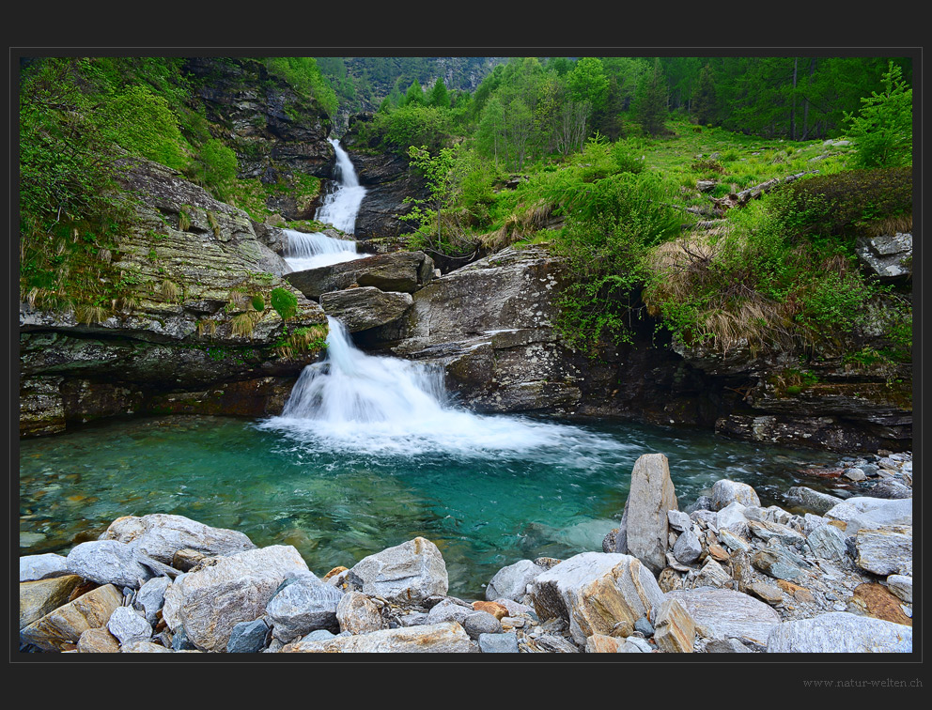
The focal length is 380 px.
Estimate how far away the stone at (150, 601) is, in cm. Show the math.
Endpoints: (168, 576), (151, 625)
Actual span ≈ 35.5 cm
Span in pixels = sqrt((168 - 151)^2 + (625 - 576)^2) = 52 px
Distance = focal length * actual span / span in pixels = 380 * 35.5 / 52 = 259.4 cm
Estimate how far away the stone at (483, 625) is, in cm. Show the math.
Endpoints: (464, 629), (498, 620)
Actual span ≈ 22.1 cm
Span in pixels = sqrt((498 - 464)^2 + (629 - 620)^2) = 35 px
Distance = focal length * actual span / span in pixels = 380 * 22.1 / 35 = 239.9 cm
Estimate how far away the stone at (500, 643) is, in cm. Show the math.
Endpoints: (477, 642), (518, 642)
Actual span ≈ 23.2 cm
Span in pixels = 518 - 477 = 41 px
Distance = focal length * actual span / span in pixels = 380 * 23.2 / 41 = 215.0 cm
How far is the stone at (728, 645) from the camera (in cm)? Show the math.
Endpoints: (704, 650), (752, 650)
Actual span ≈ 26.2 cm
Span in pixels = 752 - 704 = 48 px
Distance = focal length * actual span / span in pixels = 380 * 26.2 / 48 = 207.4 cm
